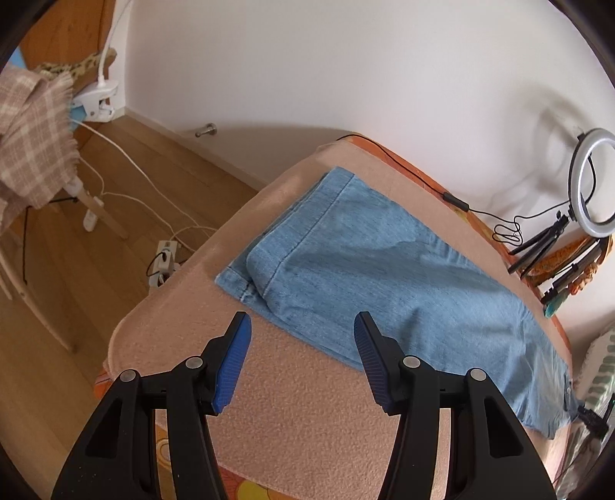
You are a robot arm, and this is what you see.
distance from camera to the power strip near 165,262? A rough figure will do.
43 centimeters.
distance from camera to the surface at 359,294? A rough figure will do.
22 centimeters.
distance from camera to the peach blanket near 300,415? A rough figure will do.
15 centimeters.
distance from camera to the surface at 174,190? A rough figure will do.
68 centimeters.
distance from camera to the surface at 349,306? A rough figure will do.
21 centimeters.
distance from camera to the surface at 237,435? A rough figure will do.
13 centimeters.
